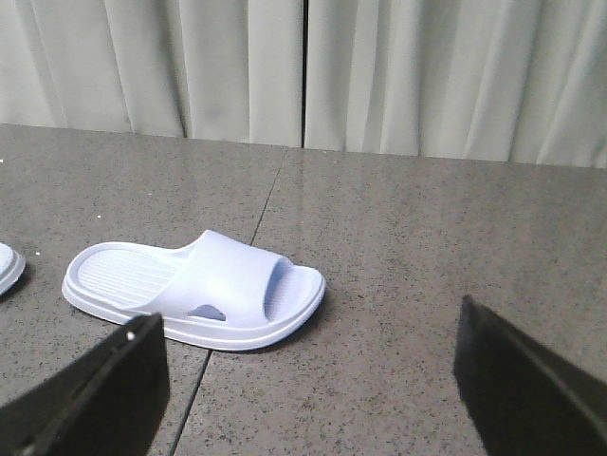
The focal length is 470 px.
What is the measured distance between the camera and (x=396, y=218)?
1.948ft

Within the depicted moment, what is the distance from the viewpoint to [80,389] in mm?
80

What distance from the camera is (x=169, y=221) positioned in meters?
0.572

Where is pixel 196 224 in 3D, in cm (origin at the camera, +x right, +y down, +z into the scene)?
(-12.6, 0.9, 56.9)

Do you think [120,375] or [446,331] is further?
[446,331]

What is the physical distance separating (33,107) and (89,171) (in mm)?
233

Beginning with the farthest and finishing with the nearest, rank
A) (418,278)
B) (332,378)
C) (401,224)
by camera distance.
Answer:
(401,224) → (418,278) → (332,378)

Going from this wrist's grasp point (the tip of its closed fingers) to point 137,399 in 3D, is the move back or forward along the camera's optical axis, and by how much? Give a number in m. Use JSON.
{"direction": "back", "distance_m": 0.018}

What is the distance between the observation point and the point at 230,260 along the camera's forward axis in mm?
418

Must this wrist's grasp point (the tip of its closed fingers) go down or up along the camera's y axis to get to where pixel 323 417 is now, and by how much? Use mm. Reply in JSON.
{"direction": "down", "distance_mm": 115}

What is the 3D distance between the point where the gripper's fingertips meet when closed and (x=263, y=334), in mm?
282

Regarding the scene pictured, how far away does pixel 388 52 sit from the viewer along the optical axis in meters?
0.694

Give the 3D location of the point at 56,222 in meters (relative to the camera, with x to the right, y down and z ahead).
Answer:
(-0.292, 0.007, 0.563)

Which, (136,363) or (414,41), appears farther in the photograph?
(414,41)

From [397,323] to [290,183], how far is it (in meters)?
0.296

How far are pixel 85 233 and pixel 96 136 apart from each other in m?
0.313

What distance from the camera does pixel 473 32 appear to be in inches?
26.44

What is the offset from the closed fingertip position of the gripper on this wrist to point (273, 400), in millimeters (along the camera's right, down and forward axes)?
(-23, 107, 240)

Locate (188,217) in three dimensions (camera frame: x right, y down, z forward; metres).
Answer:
(-0.140, 0.000, 0.584)

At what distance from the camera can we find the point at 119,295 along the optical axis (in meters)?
0.423

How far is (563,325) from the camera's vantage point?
43.4 centimetres

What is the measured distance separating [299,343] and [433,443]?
0.430 ft

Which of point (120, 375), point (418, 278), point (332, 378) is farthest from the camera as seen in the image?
point (418, 278)

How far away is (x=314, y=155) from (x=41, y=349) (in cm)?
48.5

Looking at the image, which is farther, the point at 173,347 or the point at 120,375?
the point at 173,347

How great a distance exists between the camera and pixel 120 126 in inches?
31.72

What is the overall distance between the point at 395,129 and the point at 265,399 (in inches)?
20.00
